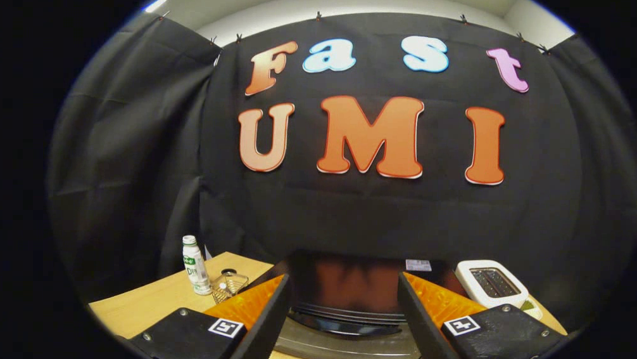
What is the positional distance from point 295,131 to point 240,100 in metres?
0.35

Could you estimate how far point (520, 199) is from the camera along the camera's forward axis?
43.5 cm

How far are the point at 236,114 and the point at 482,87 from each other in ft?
3.17

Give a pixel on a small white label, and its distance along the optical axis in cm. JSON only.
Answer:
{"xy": [418, 266], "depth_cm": 30.7}

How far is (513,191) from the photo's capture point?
0.45m

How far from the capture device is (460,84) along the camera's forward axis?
20.06 inches

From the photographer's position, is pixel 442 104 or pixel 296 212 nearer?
pixel 442 104

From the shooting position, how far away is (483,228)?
48.5 centimetres

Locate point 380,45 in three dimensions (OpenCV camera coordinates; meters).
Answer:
(0.209, -0.589, 0.605)

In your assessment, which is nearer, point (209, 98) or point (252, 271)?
point (252, 271)

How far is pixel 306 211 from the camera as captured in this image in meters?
0.69

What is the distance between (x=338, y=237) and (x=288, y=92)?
0.63 metres

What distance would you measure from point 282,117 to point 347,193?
395 millimetres

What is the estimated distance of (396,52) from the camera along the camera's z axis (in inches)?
22.99

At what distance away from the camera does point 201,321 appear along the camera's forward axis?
0.06 m

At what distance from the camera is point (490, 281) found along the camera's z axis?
0.23 metres

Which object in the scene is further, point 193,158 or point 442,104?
point 193,158

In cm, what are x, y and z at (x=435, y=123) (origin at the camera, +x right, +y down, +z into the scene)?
(35.5, -20.7, 54.7)
